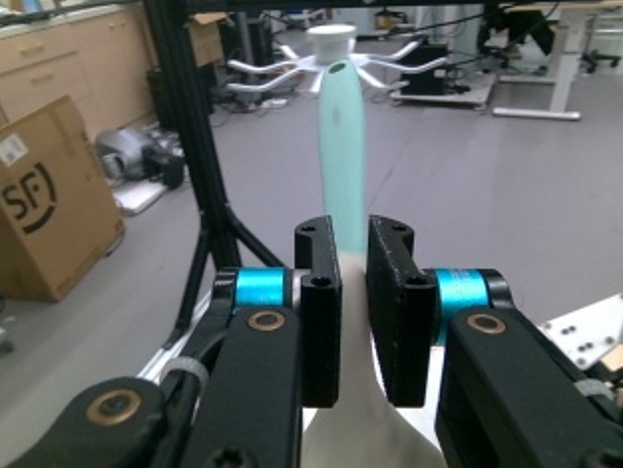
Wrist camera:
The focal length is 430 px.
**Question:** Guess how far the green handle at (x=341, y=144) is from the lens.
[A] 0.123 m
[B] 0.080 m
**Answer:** A

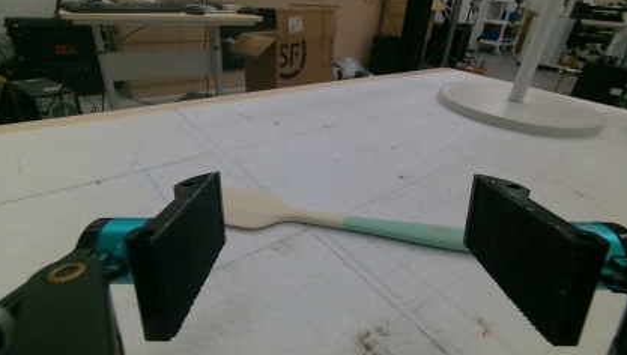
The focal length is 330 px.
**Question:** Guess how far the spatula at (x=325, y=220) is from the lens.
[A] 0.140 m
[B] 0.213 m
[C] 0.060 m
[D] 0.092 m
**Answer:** B

